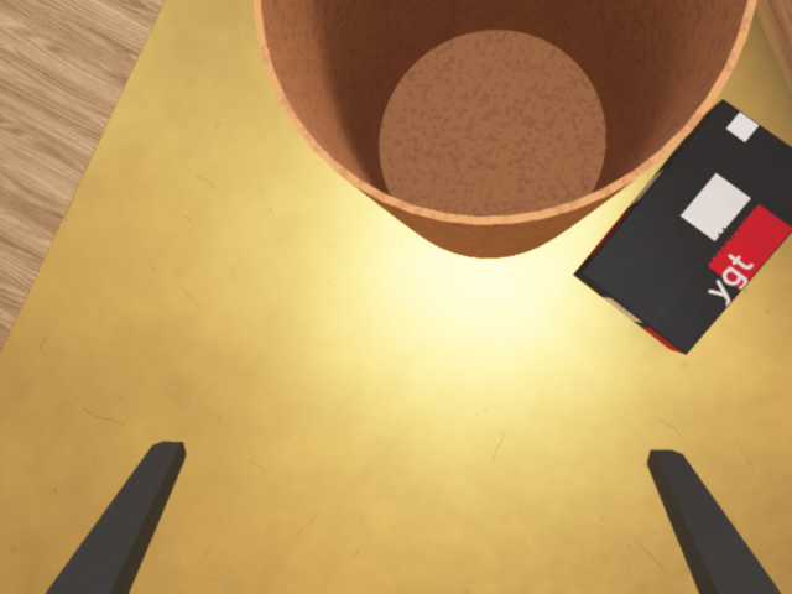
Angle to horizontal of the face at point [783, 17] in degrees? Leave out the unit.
90

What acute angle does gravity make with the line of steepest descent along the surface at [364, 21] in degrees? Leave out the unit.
0

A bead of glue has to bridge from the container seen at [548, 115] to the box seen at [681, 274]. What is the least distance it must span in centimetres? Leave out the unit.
1.5

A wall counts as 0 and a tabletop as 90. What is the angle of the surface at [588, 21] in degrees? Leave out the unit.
1

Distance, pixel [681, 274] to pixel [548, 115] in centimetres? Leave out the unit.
9.9

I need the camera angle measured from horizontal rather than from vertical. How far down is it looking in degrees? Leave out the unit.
81

